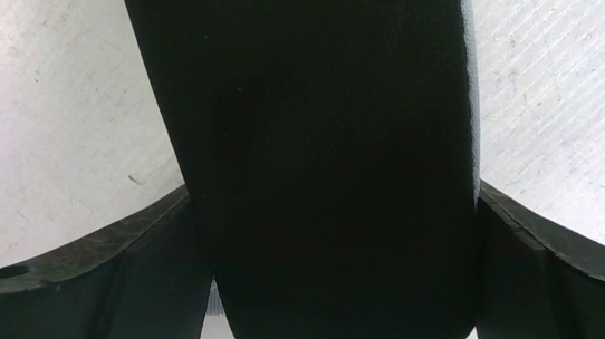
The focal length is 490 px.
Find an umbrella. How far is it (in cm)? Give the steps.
Pixel: (325, 84)
Opposite edges: (164, 117), (470, 81)
Size in the image = sqrt((470 - 164)^2 + (117 - 81)^2) = 308 px
Real size: about 6.7 cm
Distance from the camera = focal length * real size / size in the image = 490 * 6.7 / 308 = 10.7 cm
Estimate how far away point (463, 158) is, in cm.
11.1
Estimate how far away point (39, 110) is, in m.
0.15
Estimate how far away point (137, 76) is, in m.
0.15
